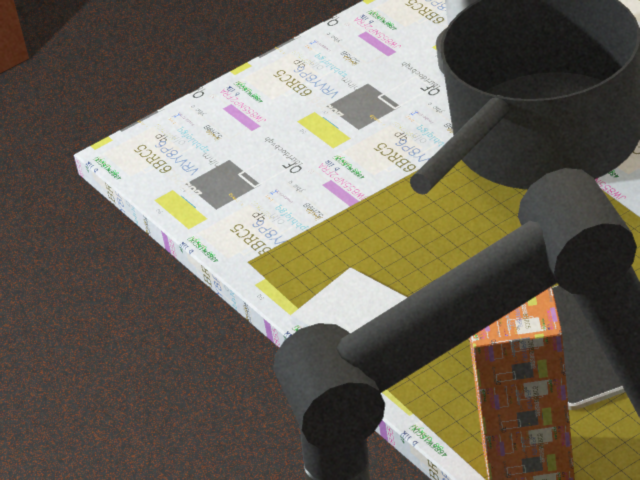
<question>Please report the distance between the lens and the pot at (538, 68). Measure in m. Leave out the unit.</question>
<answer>2.44</answer>
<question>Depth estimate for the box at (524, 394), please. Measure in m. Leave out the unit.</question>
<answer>1.91</answer>
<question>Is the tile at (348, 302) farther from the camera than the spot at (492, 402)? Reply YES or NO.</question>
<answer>YES</answer>
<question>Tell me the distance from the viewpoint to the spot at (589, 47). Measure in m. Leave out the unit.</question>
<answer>2.40</answer>
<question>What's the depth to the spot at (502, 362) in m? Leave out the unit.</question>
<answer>1.88</answer>
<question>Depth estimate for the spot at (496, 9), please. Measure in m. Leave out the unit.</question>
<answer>2.38</answer>
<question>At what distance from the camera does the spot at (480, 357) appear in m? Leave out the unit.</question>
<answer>1.88</answer>
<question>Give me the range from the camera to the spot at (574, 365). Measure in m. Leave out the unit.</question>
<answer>2.09</answer>
